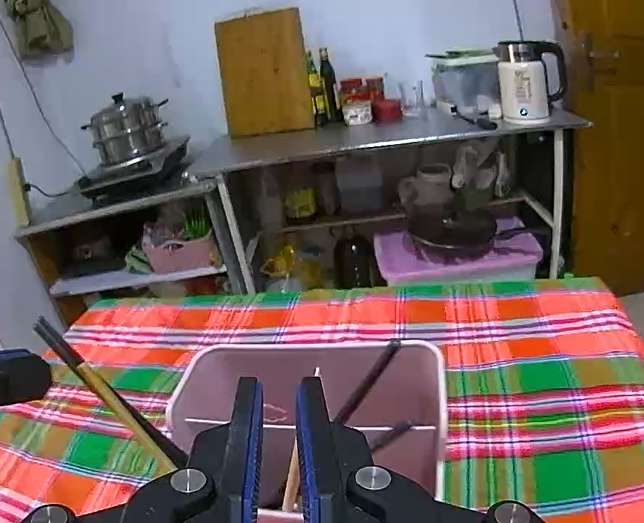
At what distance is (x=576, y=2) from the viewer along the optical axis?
1054mm

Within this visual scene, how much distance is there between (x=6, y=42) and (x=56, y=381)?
1406mm

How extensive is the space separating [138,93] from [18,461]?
1.52m

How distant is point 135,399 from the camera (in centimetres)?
42.9

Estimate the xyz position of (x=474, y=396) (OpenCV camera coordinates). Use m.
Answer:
(0.135, 0.115, 0.366)

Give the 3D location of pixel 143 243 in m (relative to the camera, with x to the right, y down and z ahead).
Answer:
(-0.563, -0.059, 1.352)

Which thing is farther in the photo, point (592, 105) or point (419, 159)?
point (419, 159)

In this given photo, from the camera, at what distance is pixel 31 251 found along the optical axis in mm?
1321

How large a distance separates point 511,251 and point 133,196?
1.17 meters

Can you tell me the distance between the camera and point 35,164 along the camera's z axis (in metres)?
1.37

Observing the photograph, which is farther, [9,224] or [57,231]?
[57,231]

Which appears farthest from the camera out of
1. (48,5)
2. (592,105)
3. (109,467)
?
(48,5)

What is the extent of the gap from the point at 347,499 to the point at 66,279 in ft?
5.41

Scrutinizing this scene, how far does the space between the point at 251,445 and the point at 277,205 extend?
1529 mm

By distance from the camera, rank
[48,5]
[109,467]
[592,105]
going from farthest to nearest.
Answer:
[48,5] > [592,105] > [109,467]

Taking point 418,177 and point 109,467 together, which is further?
point 418,177

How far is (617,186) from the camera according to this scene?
130.9 centimetres

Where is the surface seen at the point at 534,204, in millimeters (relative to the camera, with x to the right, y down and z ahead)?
(743, -201, 1439)

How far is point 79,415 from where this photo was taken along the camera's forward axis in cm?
41.6

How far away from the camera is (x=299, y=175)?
157.2cm

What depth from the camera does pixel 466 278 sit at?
1333mm

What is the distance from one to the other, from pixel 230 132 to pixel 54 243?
2.525 ft

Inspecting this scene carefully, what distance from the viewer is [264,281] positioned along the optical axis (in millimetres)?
1583
